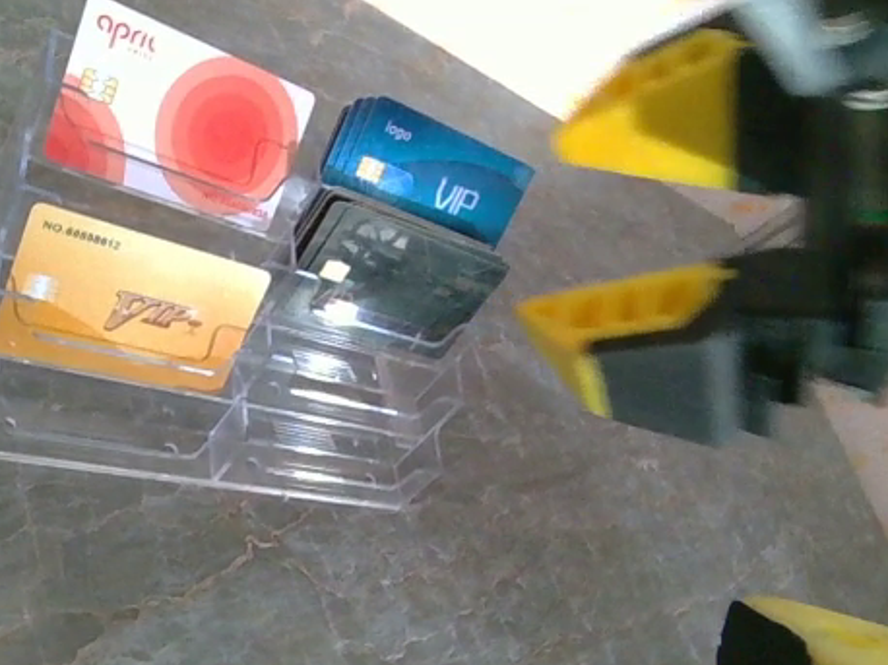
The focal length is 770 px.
* **width across the blue card located at 429,173:** 36 millimeters
* **direct distance the gold card located at 128,309–the red-and-white card located at 177,125:** 65 millimeters
* **the gold card located at 128,309 depth from viewpoint:** 263 millimeters
